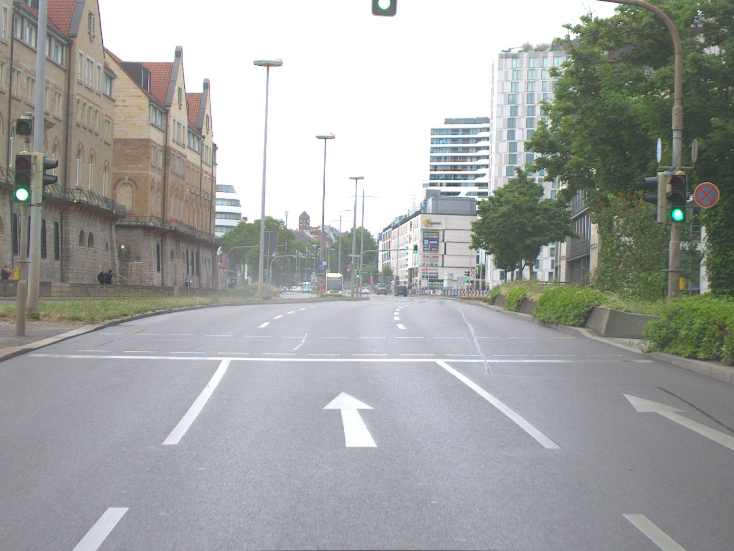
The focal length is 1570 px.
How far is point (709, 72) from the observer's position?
32297 millimetres

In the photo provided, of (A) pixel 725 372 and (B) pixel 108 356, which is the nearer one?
(A) pixel 725 372

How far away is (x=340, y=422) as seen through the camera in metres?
14.2

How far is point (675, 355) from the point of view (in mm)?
22223

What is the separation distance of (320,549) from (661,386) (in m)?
10.6

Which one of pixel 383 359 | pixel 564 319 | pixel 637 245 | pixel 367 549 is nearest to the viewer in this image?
pixel 367 549

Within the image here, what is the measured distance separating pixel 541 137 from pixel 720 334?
38.0 metres

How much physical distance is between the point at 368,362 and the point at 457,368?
1.90 metres

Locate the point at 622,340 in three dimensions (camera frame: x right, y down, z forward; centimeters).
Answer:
(448, 112, 2751)

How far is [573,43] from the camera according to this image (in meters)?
45.2

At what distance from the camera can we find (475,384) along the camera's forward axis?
18.2 metres

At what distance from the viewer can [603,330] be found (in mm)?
29697

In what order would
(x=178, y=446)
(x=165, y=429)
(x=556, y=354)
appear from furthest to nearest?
(x=556, y=354) > (x=165, y=429) > (x=178, y=446)

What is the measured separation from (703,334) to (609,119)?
82.3 ft

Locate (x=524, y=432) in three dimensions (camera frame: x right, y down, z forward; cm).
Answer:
(134, 133, 1338)

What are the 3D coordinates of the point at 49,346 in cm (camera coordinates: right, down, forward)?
(-487, 108, 2413)

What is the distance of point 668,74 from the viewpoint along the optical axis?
34339 mm

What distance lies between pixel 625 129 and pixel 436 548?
38.1 metres

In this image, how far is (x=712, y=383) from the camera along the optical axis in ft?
60.5

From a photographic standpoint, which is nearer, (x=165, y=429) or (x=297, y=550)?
(x=297, y=550)

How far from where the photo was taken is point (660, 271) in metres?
41.0

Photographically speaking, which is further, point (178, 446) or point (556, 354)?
point (556, 354)

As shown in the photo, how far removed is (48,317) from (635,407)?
17660 mm
